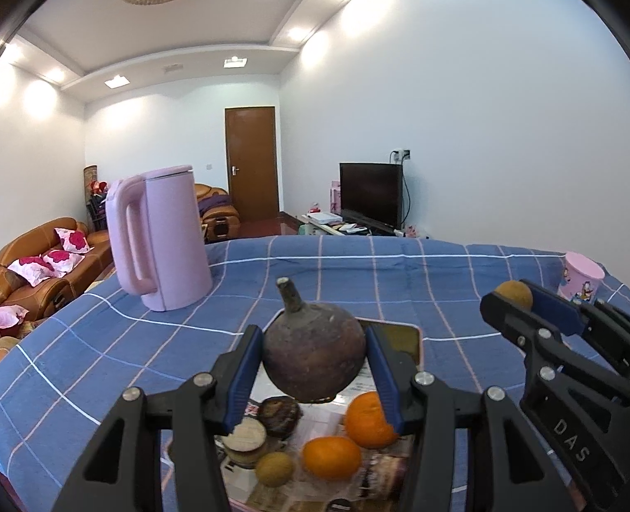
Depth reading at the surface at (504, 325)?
~9.6 cm.

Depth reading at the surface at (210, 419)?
~5.8 cm.

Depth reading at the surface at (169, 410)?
~6.0 cm.

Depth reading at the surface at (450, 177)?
~128.7 cm.

